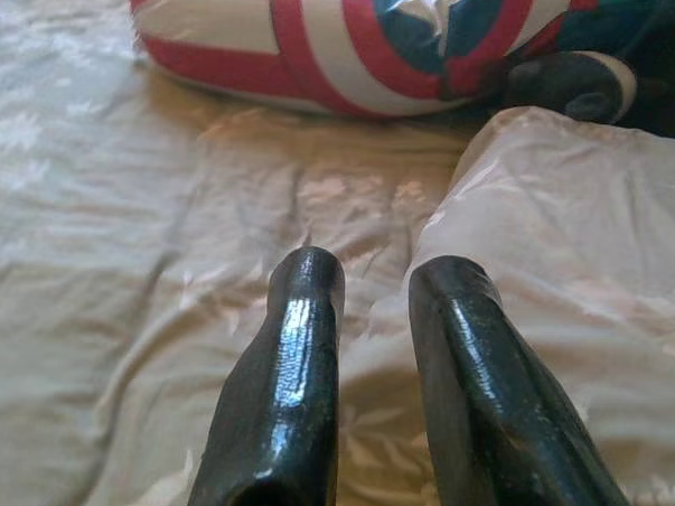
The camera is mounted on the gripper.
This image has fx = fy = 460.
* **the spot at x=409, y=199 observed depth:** 63.3 cm.
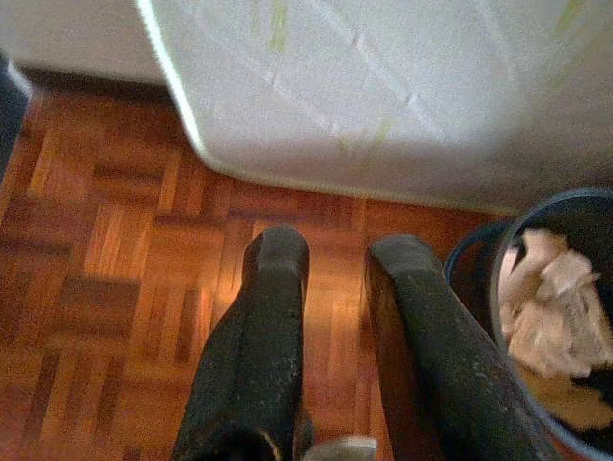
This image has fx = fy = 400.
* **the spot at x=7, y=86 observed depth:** 67.1 cm.
